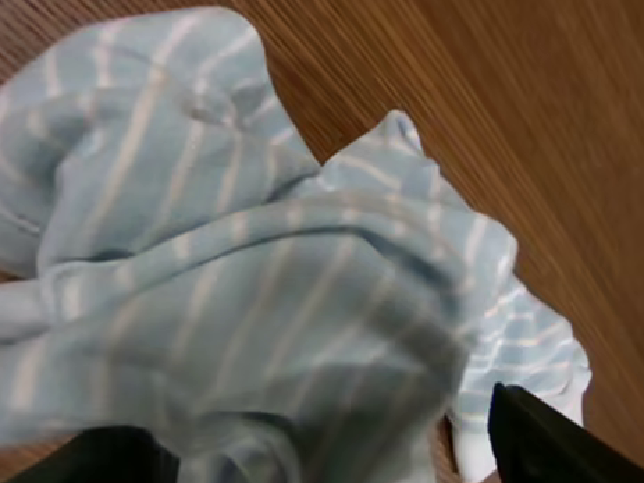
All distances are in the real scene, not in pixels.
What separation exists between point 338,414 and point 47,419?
0.172ft

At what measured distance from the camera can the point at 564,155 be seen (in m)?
0.191

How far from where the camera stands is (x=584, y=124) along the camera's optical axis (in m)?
0.195

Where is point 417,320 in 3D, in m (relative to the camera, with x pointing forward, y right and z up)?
(0.092, 0.020, -0.016)

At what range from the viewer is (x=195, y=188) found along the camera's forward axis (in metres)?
0.086

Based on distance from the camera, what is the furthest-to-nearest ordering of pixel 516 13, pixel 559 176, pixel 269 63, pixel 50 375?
pixel 559 176 → pixel 516 13 → pixel 269 63 → pixel 50 375

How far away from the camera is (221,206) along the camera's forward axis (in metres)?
0.088

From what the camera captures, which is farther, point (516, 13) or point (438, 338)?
point (516, 13)

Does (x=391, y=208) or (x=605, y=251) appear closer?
(x=391, y=208)

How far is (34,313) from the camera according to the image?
0.080 metres

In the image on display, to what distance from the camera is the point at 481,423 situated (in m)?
0.170

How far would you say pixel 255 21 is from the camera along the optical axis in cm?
13.2

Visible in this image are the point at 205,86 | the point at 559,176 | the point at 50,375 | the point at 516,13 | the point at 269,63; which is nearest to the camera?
the point at 50,375

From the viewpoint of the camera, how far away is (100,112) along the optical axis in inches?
3.29

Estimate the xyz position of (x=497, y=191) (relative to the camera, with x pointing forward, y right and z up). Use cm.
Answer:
(17.8, 7.1, 2.0)

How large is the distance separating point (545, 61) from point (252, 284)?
0.541ft

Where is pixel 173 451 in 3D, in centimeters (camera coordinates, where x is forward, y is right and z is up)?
(8.7, -2.8, -4.0)

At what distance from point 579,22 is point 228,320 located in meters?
0.196

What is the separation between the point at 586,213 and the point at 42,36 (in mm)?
214

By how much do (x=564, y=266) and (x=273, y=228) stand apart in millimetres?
167

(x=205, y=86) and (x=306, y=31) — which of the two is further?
(x=306, y=31)

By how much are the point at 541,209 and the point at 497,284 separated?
109 mm

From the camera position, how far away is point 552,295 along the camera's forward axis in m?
0.199
